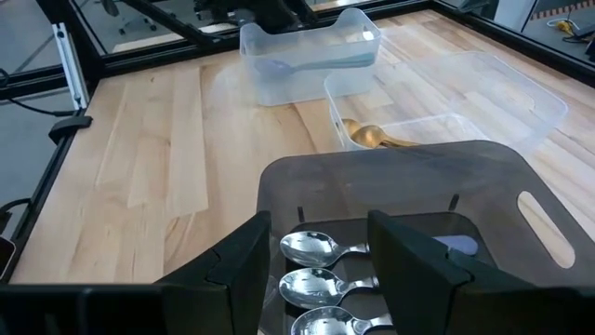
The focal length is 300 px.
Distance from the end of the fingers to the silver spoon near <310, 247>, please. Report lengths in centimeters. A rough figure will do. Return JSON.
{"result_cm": 15}
